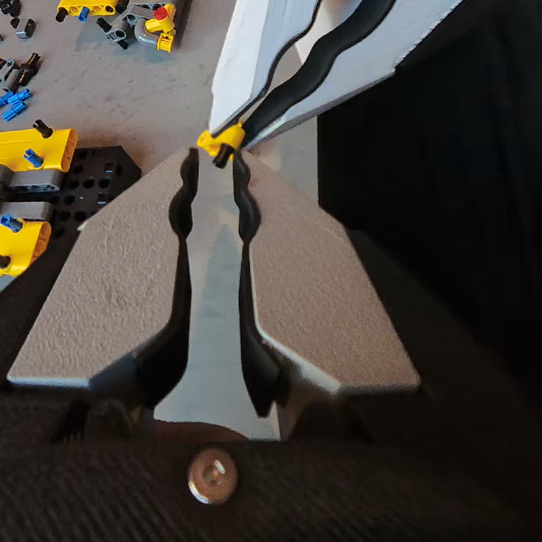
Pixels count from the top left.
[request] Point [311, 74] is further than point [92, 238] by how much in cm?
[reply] 4.8
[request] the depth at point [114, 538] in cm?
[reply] 5.0
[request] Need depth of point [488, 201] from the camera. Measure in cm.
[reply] 27.5
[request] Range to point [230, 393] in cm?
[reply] 16.6
